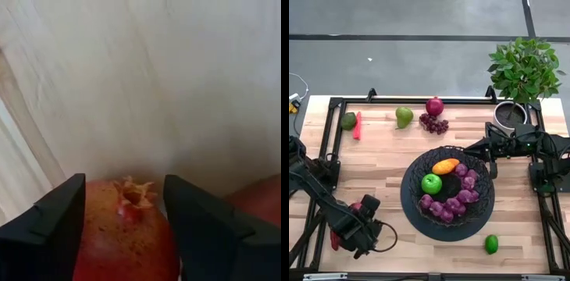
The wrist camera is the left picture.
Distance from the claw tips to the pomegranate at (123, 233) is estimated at 2.0 cm.
